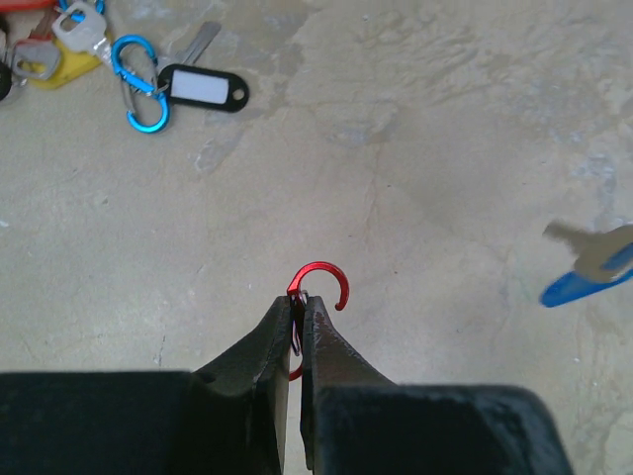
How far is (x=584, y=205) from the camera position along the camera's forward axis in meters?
0.240

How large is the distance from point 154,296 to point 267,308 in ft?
0.201

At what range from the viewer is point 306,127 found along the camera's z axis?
220 mm

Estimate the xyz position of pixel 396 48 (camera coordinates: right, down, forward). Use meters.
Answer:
(0.045, -0.114, 0.228)

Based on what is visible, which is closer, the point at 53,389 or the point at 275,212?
the point at 53,389

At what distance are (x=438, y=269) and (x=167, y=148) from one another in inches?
6.66

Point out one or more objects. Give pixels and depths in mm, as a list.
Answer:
- red clip (318, 282): 219 mm

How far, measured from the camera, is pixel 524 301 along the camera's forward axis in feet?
0.768

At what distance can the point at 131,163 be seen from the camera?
0.208 m

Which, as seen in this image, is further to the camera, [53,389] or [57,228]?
[57,228]

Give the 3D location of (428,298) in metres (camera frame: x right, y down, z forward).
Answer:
(0.063, 0.034, 0.227)

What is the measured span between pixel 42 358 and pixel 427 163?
0.781 ft

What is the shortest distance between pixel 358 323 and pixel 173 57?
0.182 m

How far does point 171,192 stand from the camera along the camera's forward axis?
21.0cm

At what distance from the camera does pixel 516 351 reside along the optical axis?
0.233 m

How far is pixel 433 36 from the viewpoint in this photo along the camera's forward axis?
23.1cm

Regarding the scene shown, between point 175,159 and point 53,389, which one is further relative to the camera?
point 175,159

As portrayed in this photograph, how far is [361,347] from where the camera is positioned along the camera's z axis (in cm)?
22.1
